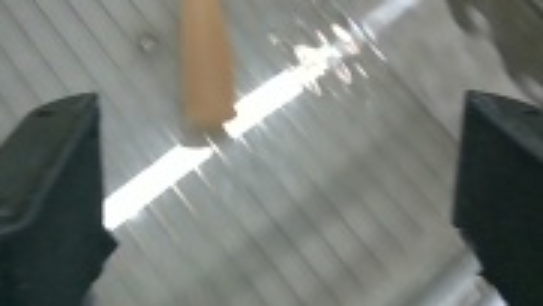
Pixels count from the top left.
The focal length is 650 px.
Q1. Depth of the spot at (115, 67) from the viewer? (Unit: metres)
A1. Roughly 0.238 m.

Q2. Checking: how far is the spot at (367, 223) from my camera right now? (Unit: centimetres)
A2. I'd say 23.8 cm.

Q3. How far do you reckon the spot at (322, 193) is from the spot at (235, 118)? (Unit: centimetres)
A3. approx 4.2 cm

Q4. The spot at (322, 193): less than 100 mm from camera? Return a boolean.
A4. false

